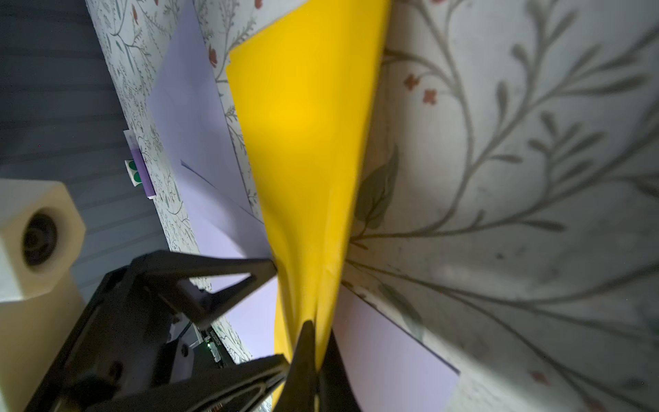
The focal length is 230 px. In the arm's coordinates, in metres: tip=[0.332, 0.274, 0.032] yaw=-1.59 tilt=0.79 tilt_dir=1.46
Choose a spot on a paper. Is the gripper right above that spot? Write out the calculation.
Paper: pixel (184, 103)
Going straight down, the gripper lands at: (356, 301)
Error right in the picture ≈ -0.190 m
Error up in the picture ≈ 0.078 m
Picture right, in the arm's axes = (cos(yaw), sin(yaw)) = (cos(-1.59), sin(-1.59)) = (-0.019, -1.000)
Picture up, in the arm's axes = (-sin(yaw), cos(yaw)) = (1.000, -0.019)
Move = error right × picture right + error up × picture up = -0.190 × (-0.019, -1.000) + 0.078 × (1.000, -0.019) = (0.082, 0.189) m
New position = tip + move = (0.332, 0.274) + (0.082, 0.189) = (0.414, 0.463) m
Length of the move = √(0.082² + 0.189²) = 0.206 m
Lined up (within 0.02 m)? 0.206 ≥ 0.02, so no
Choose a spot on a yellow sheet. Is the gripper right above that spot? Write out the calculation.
Yellow sheet: pixel (303, 72)
Going straight down, the gripper lands at: (356, 301)
Error right in the picture ≈ -0.027 m
Error up in the picture ≈ 0.093 m
Picture right, in the arm's axes = (cos(yaw), sin(yaw)) = (cos(-1.59), sin(-1.59)) = (-0.019, -1.000)
Picture up, in the arm's axes = (-sin(yaw), cos(yaw)) = (1.000, -0.019)
Move = error right × picture right + error up × picture up = -0.027 × (-0.019, -1.000) + 0.093 × (1.000, -0.019) = (0.094, 0.025) m
New position = tip + move = (0.332, 0.274) + (0.094, 0.025) = (0.426, 0.299) m
Length of the move = √(0.094² + 0.025²) = 0.097 m
Lined up (within 0.02 m)? 0.097 ≥ 0.02, so no
